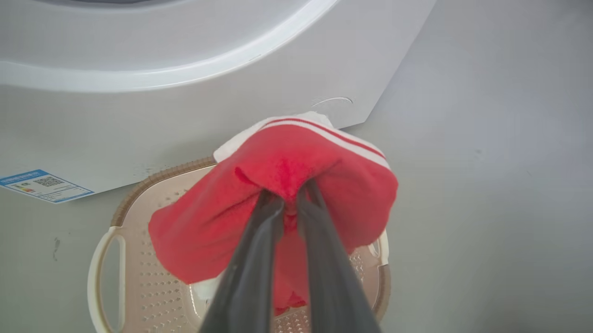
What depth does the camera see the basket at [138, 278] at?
27.7 cm.

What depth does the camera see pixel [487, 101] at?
58.1 cm.

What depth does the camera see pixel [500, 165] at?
49.5 cm.

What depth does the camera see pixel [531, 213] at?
44.7 cm.

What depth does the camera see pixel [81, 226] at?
39.9 cm.

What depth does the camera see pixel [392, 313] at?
36.4 cm.

